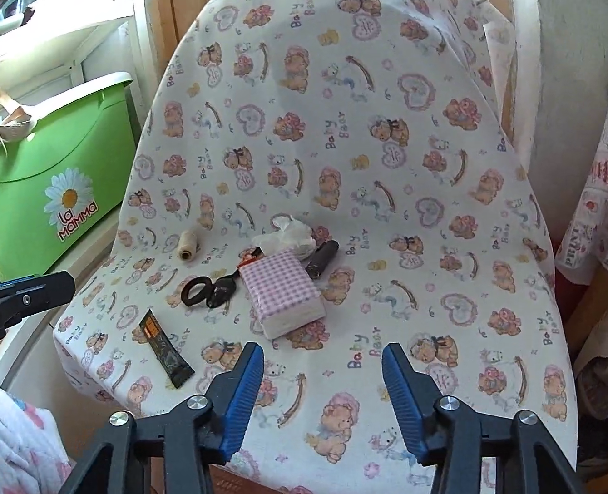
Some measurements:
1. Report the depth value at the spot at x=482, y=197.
23.8 cm.
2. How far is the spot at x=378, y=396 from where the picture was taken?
15.9 cm.
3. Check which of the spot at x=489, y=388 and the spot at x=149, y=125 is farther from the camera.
The spot at x=149, y=125.
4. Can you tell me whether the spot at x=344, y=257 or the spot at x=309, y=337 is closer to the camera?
The spot at x=309, y=337.
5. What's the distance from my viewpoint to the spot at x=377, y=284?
24.3 cm.
